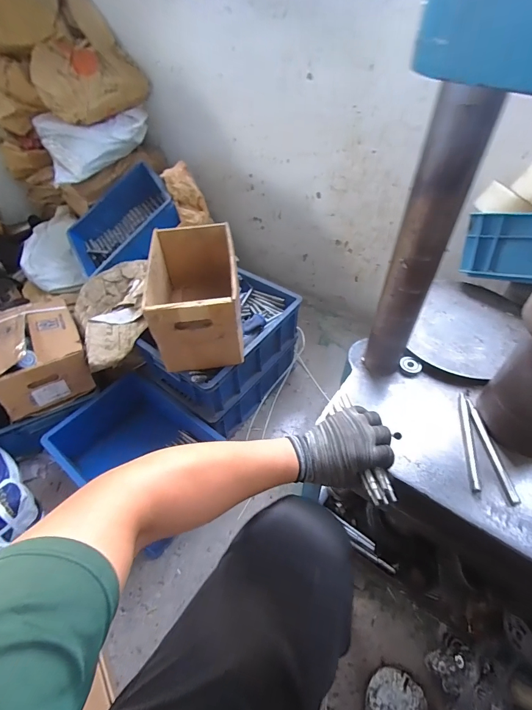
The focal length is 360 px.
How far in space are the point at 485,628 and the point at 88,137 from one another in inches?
66.54

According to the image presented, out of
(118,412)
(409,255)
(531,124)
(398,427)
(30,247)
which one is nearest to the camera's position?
(409,255)

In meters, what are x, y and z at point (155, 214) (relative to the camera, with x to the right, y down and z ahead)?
(-0.359, -0.456, 1.158)

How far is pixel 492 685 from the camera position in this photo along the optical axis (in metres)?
0.636

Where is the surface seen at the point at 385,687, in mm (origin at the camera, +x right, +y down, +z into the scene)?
(230, 639, 685)

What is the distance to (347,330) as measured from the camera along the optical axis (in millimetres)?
1331

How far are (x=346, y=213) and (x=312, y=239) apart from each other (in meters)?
0.174

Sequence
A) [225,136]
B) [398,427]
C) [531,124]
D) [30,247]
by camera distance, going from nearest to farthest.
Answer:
1. [398,427]
2. [531,124]
3. [225,136]
4. [30,247]

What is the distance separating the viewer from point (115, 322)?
3.153 ft

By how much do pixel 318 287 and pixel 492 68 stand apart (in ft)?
3.607

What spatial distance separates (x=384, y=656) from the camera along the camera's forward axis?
0.718m

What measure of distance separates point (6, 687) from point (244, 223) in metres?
1.400

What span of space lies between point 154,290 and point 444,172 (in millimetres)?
603

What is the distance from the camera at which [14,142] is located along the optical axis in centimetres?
134.6

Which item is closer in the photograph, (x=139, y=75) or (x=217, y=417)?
(x=217, y=417)

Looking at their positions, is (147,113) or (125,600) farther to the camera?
(147,113)

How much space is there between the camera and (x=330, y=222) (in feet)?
3.960

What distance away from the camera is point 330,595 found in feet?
1.262

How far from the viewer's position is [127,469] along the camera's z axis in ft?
1.218

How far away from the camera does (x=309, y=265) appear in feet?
4.449

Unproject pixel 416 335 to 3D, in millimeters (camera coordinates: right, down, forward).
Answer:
(277, -35, 652)

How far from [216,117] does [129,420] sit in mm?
1002

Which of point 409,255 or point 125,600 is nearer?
point 409,255
